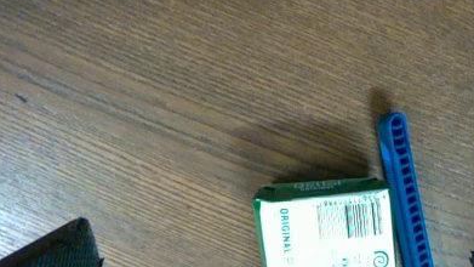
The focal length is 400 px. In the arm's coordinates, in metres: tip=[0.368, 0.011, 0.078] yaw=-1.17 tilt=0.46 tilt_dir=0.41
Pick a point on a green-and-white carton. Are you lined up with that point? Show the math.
Green-and-white carton: pixel (323, 220)
Spot straight below the gripper: (288, 175)
Offset right in the image: about 0.013 m
Offset up in the image: about -0.013 m
Image right, in the arm's axes = (cos(yaw), sin(yaw)) = (cos(-1.17), sin(-1.17)) = (0.390, -0.921)
Image up, in the arm's axes = (-sin(yaw), cos(yaw)) = (0.921, 0.390)
Move = offset right * image right + offset up * image up = 0.013 * (0.390, -0.921) + (-0.013) * (0.921, 0.390) = (-0.007, -0.017) m
Target = tip + move = (0.368, 0.011) + (-0.007, -0.017) = (0.361, -0.006) m
Distance to move = sqrt((-0.007)^2 + (-0.017)^2) = 0.018 m
Lined up (within 0.02 m)? 0.018 < 0.02, so yes
